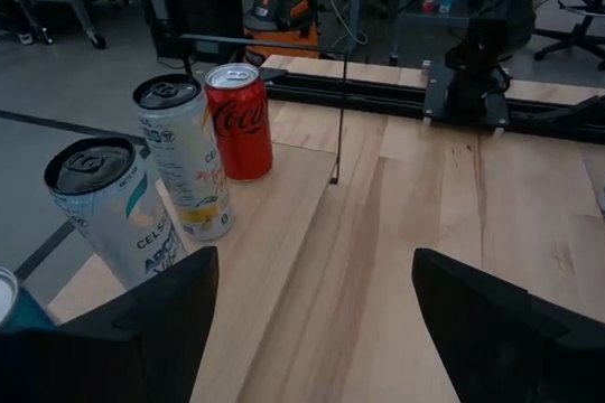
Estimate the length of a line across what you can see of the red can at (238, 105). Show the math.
Real size ~ 12.7 cm
Edges: (230, 64), (253, 178)
Size in the image = sqrt((253 - 230)**2 + (178 - 64)**2) = 116 px
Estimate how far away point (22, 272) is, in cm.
148.9
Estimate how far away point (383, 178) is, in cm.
50.1
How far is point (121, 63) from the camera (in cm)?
298.9
